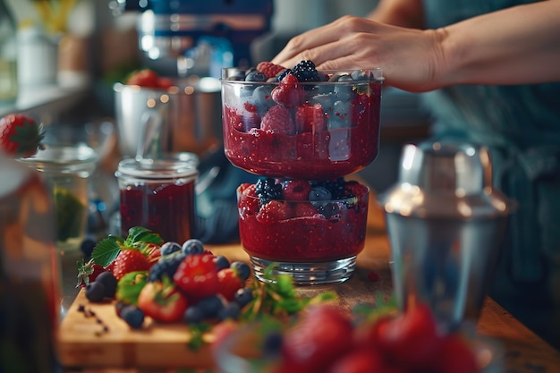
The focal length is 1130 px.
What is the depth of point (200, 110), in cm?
153.0
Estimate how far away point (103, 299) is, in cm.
105.1
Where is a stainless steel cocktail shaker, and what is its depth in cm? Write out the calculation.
Pixel: (445, 228)
Edge pixels: (445, 142), (445, 328)
Span in pixels = 328 - 142 = 186 px
Actual span ~ 15.3 cm
Depth = focal length * actual span / span in pixels = 1130 * 15.3 / 186 = 93.0 cm
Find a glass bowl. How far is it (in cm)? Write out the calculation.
Pixel: (302, 123)
Edge pixels: (224, 127), (377, 122)
Span in pixels = sqrt((377 - 224)**2 + (127 - 122)**2) = 153 px
Actual span ~ 15.1 cm
Depth = focal length * actual span / span in pixels = 1130 * 15.1 / 153 = 111.5 cm
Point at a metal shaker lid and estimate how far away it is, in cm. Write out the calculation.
Pixel: (445, 183)
Edge pixels: (399, 180), (513, 203)
Span in pixels = sqrt((513 - 399)**2 + (203 - 180)**2) = 116 px
Actual span ~ 9.5 cm
Depth = focal length * actual span / span in pixels = 1130 * 9.5 / 116 = 92.5 cm
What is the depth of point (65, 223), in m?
1.302
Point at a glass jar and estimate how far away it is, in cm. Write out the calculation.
Pixel: (67, 188)
Edge pixels: (62, 145), (74, 250)
Span in pixels = sqrt((74 - 62)**2 + (250 - 145)**2) = 106 px
Actual span ~ 12.2 cm
Depth = focal length * actual span / span in pixels = 1130 * 12.2 / 106 = 130.1 cm
